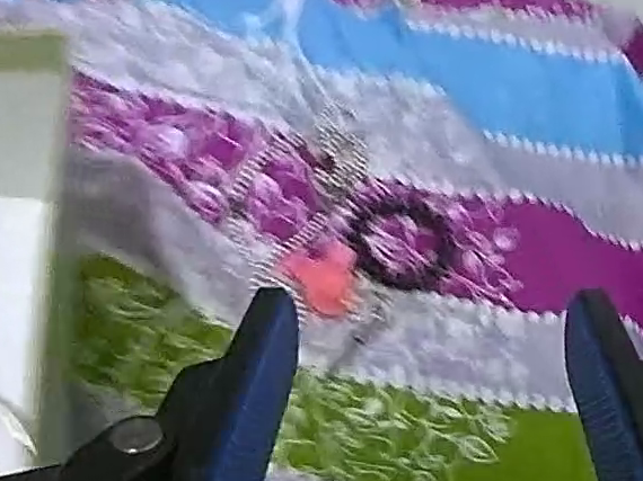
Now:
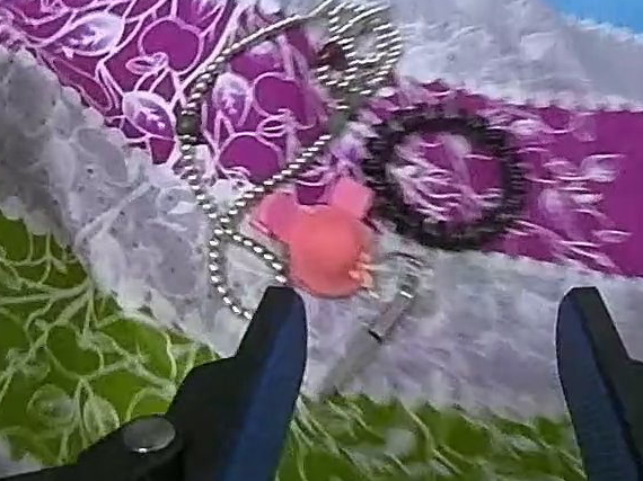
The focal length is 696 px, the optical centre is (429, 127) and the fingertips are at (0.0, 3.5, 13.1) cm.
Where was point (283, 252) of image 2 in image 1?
[301, 288]
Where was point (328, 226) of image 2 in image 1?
[326, 272]
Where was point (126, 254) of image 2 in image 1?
[206, 285]
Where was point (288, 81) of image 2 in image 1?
[297, 178]
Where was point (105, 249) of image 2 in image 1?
[193, 282]
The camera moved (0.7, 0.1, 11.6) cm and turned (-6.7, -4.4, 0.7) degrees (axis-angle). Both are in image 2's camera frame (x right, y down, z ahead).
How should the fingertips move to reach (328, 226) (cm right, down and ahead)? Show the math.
In image 1: (326, 272)
Lens distortion: small
With the camera's turn undone = (326, 272) rotated by (6.7, 4.4, -0.7) degrees = (383, 189)
Disparity in x = 383 - 328 = 55 px
Pixels from centre = 383 - 429 = -46 px
Depth = (focal length * move right - pixels from centre * move ahead) / disparity = (696 * 0.7 - (-46) * 11.6) / 55 = (487.2 - (-533.6)) / 55 = 1020.8 / 55 = 18.6 cm
Right of the camera = (x - centre x) * depth / focal length = (328 - 429) * 18.6 / 696 = -2.7 cm
Down from the camera = (y - centre y) * depth / focal length = (226 - 127) * 18.6 / 696 = 2.6 cm
From the fingertips = (right, down, depth) - fingertips = (-2.7, 2.6, 18.6) - (0.0, 3.5, 13.1) = (-2.7, -0.9, 5.5) cm
Between the fingers? no
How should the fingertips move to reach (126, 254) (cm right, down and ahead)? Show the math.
In image 1: (206, 285)
Lens distortion: large, but it mostly cancels out here
With the camera's turn undone = (206, 285) rotated by (6.7, 4.4, -0.7) degrees = (269, 201)
Disparity in x = 269 - 126 = 143 px
Pixels from centre = 269 - 429 = -160 px
Depth = (focal length * move right - pixels from centre * move ahead) / disparity = (696 * 0.7 - (-160) * 11.6) / 143 = (487.2 - (-1856)) / 143 = 2343.2 / 143 = 16.4 cm
Right of the camera: about -7.7 cm
Down from the camera: about 3.2 cm
From the fingertips = (right, down, depth) - fingertips = (-7.7, 3.2, 16.4) - (0.0, 3.5, 13.1) = (-7.7, -0.3, 3.3) cm
Between the fingers? no
